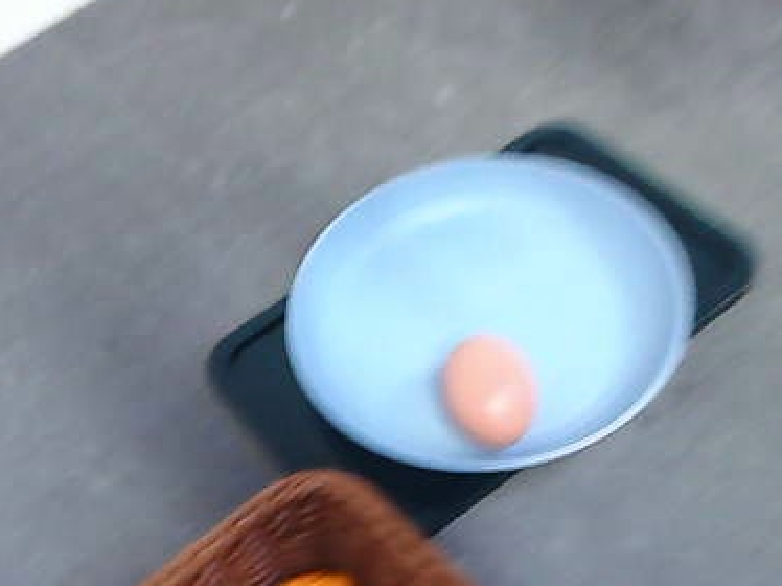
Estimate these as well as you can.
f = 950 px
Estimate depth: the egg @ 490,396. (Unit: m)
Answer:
It's roughly 0.464 m from the lens.
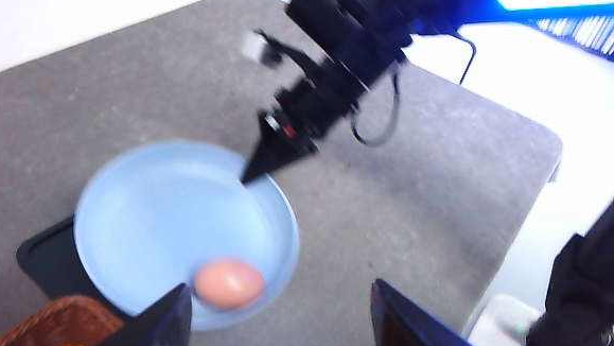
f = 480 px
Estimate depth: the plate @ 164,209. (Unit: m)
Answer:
It's roughly 0.511 m from the lens.
